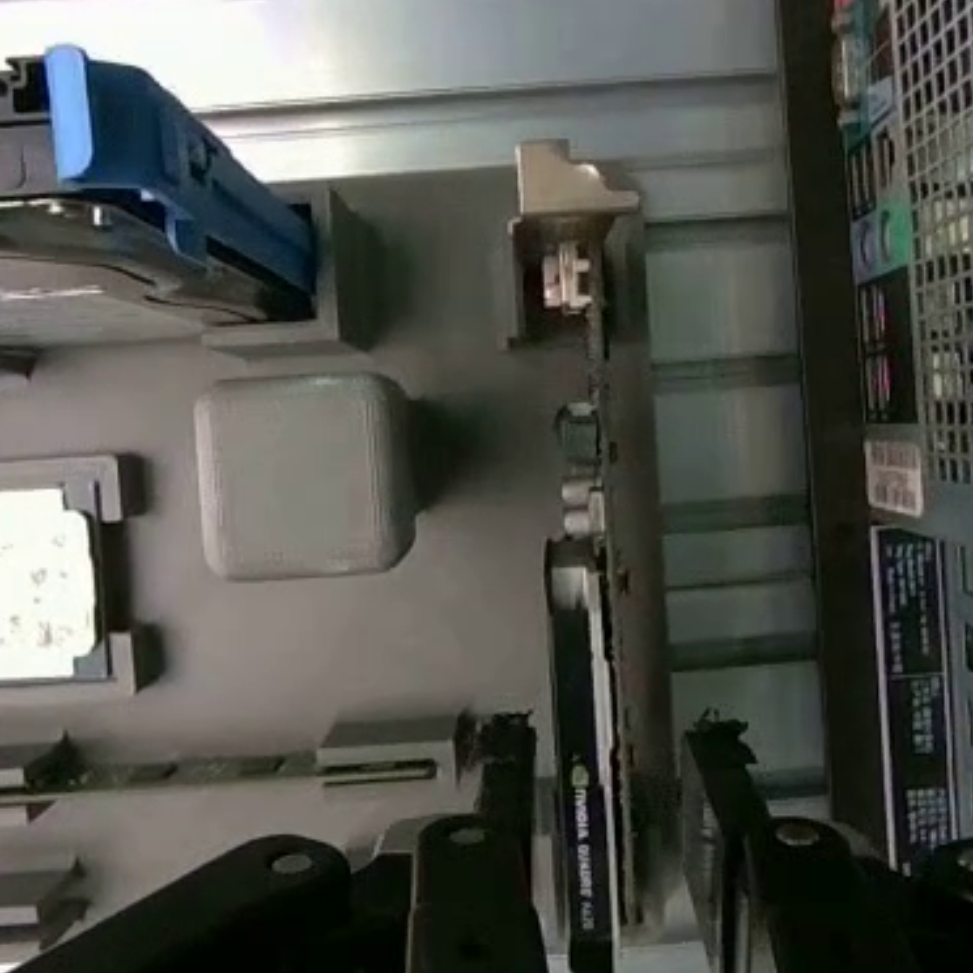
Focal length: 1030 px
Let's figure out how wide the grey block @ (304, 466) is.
30 millimetres
